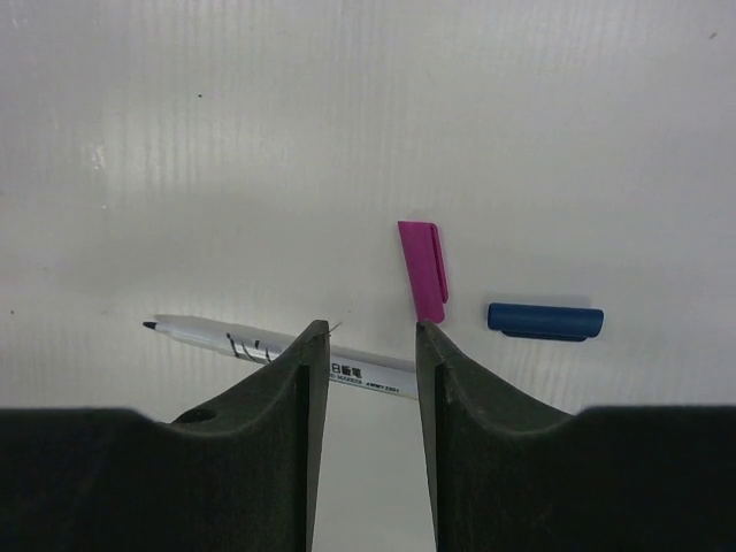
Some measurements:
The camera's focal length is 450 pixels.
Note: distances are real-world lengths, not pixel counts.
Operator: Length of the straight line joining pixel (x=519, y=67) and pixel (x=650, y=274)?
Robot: 9.3 centimeters
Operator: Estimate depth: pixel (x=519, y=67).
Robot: 16.2 centimeters
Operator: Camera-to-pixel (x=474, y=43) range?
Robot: 16.2 centimeters
